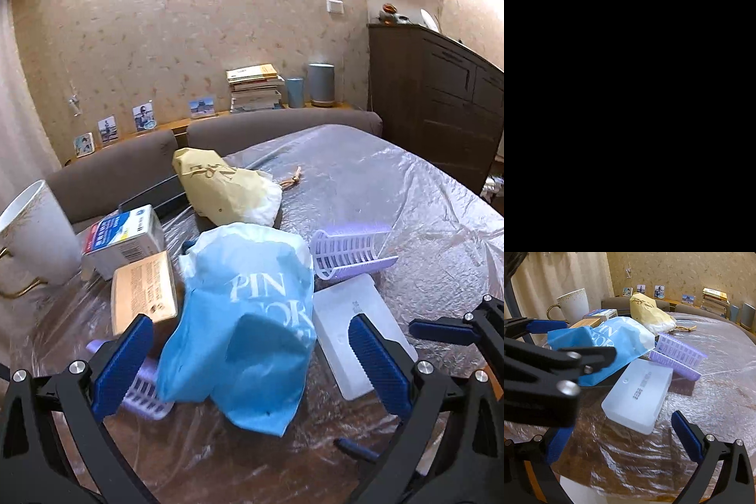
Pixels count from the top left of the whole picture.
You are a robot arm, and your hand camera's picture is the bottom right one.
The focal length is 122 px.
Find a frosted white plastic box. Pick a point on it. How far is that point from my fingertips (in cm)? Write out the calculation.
Where the fingertips would meet: pixel (626, 413), depth ~ 12.9 cm
Frosted white plastic box: pixel (638, 399), depth ~ 12.1 cm
Ahead = object depth - fingertip depth = 12.1 - 12.9 = -0.8 cm
Right of the fingertips ~ 1.2 cm
Down from the fingertips ~ -1.7 cm
Total distance = sqrt(ahead**2 + right**2 + down**2) = sqrt((-0.8)**2 + 1.2**2 + (-1.7)**2) = 2.2 cm
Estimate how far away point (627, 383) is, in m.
0.135
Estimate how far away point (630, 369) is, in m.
0.148
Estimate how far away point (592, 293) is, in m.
1.244
